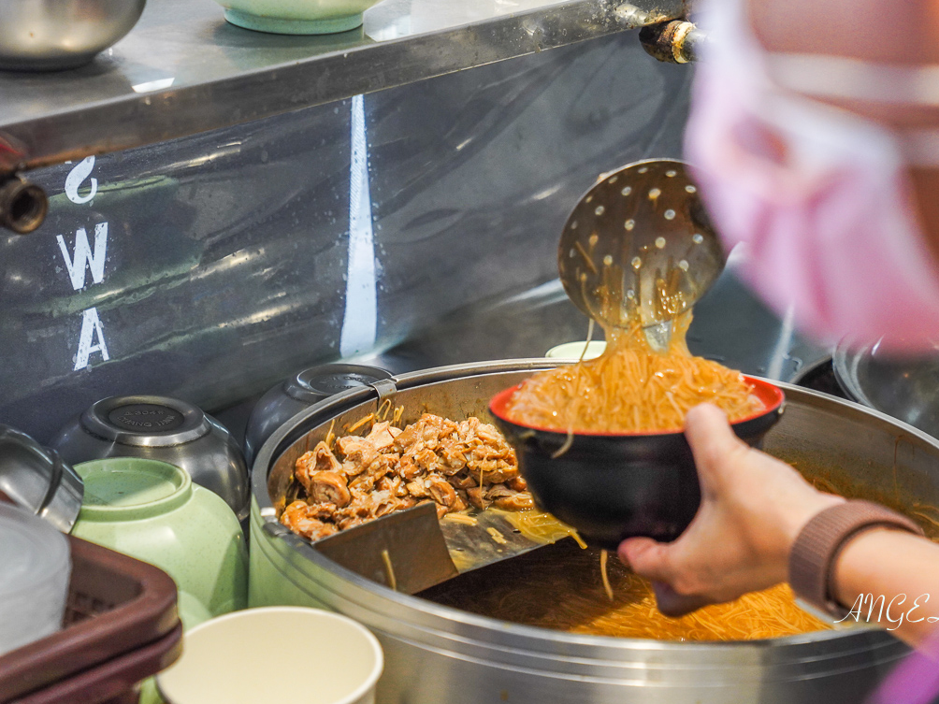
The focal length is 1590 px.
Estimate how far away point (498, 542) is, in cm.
97.2
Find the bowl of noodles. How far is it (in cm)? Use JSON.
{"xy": [625, 437], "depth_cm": 77.7}
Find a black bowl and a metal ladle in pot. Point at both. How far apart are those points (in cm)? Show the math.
Black bowl: pixel (621, 473), depth ≈ 78.4 cm
Metal ladle in pot: pixel (639, 246), depth ≈ 84.7 cm
Gap across the image ≈ 11.8 cm
Depth gap = 84.7 - 78.4 = 6.3 cm
Straight-line distance = sqrt(gap across the image^2 + depth gap^2) = sqrt(11.8^2 + 6.3^2) = 13.4 cm
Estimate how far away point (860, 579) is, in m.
0.68
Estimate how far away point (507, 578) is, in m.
0.99
